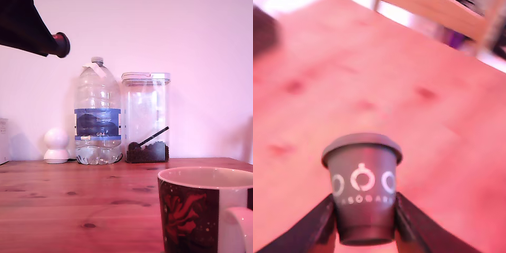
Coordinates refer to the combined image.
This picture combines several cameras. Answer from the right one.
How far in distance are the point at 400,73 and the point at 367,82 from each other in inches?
2.72

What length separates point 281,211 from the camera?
0.354 metres

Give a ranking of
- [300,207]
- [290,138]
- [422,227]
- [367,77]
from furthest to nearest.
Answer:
[367,77] → [290,138] → [300,207] → [422,227]

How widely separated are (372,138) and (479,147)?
37.9 cm

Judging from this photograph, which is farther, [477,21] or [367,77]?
[477,21]

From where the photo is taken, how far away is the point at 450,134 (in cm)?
47.2

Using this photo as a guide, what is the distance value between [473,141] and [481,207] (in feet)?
0.363

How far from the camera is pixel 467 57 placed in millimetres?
614

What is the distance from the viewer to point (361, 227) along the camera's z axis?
4.09 inches

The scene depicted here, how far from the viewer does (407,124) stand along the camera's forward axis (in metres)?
0.475

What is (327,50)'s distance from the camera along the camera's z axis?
588mm

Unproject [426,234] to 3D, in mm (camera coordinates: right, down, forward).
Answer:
(14, 33, 92)

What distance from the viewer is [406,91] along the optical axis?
0.529m

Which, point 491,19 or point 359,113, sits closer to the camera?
point 359,113

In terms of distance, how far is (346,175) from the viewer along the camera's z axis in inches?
4.33

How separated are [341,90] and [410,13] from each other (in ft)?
1.183

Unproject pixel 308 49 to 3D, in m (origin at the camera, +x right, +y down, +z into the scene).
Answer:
(-0.143, -0.155, 0.586)

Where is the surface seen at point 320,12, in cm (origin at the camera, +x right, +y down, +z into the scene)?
(-13.6, -26.4, 68.5)

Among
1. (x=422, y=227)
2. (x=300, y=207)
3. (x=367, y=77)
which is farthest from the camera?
(x=367, y=77)

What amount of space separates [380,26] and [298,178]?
41.9cm

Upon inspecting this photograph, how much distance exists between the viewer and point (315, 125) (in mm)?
453

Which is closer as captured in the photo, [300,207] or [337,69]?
[300,207]

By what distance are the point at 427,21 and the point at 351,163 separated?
0.707m
